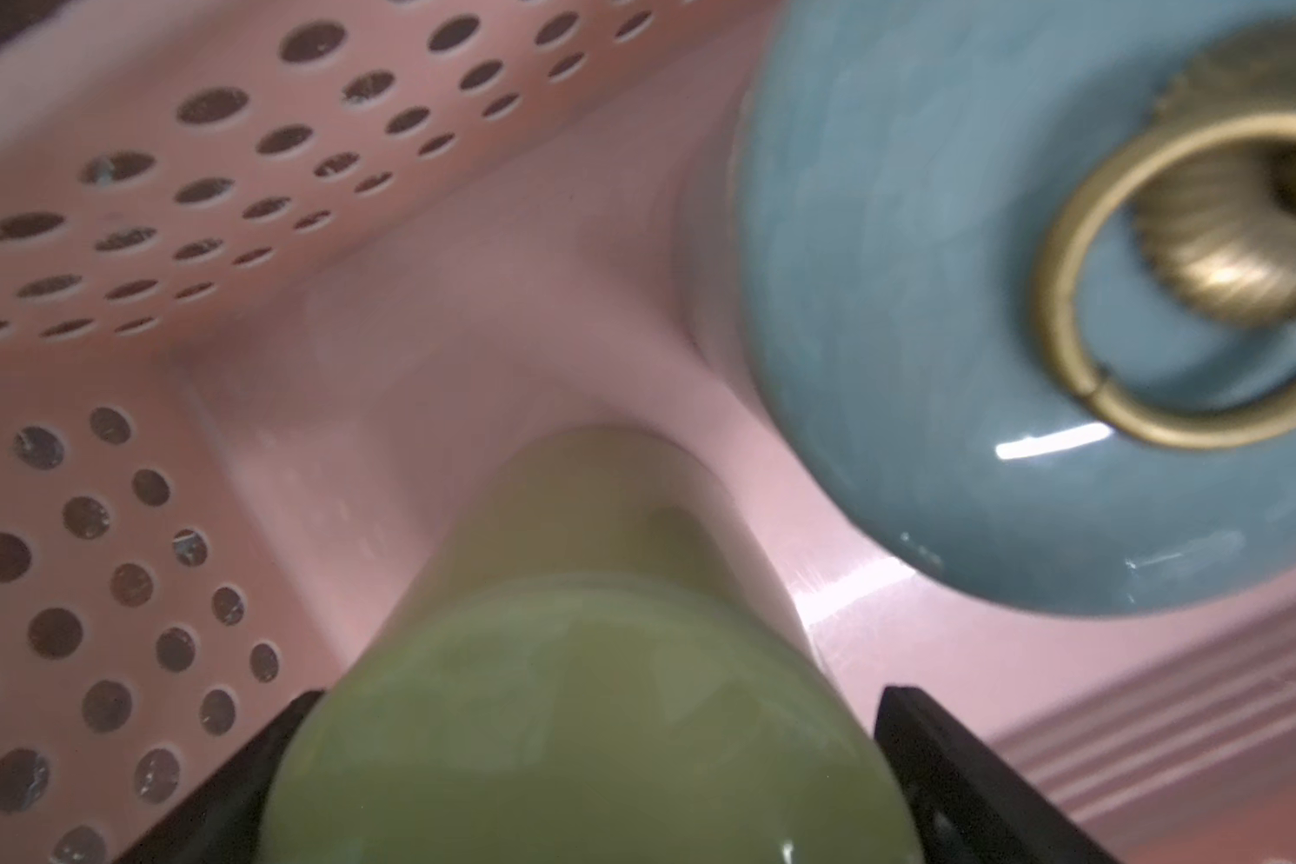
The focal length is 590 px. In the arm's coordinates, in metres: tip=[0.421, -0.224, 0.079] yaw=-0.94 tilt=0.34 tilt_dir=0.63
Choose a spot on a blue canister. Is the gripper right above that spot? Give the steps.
Blue canister: at (1071, 43)
Spot straight below the gripper: (608, 559)
Error right in the picture ≈ 0.037 m
Error up in the picture ≈ 0.081 m
Picture right, in the arm's axes = (cos(yaw), sin(yaw)) = (cos(-0.94), sin(-0.94)) = (0.590, -0.808)
Picture up, in the arm's axes = (-sin(yaw), cos(yaw)) = (0.808, 0.590)
Move = error right × picture right + error up × picture up = 0.037 × (0.590, -0.808) + 0.081 × (0.808, 0.590) = (0.087, 0.018) m
New position = tip + move = (0.421, -0.224) + (0.087, 0.018) = (0.508, -0.206) m
Length of the move = √(0.087² + 0.018²) = 0.089 m
Lined up (within 0.02 m)? 0.089 ≥ 0.02, so no
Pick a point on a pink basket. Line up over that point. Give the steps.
Pink basket: at (143, 441)
Spot straight below the gripper: (608, 559)
Error right in the picture ≈ -0.105 m
Error up in the picture ≈ 0.033 m
Picture right, in the arm's axes = (cos(yaw), sin(yaw)) = (cos(-0.94), sin(-0.94)) = (0.590, -0.808)
Picture up, in the arm's axes = (-sin(yaw), cos(yaw)) = (0.808, 0.590)
Move = error right × picture right + error up × picture up = -0.105 × (0.590, -0.808) + 0.033 × (0.808, 0.590) = (-0.035, 0.104) m
New position = tip + move = (0.421, -0.224) + (-0.035, 0.104) = (0.386, -0.120) m
Length of the move = √((-0.035)² + 0.104²) = 0.110 m
Lined up to begin with (within 0.02 m)? 0.110 ≥ 0.02, so no
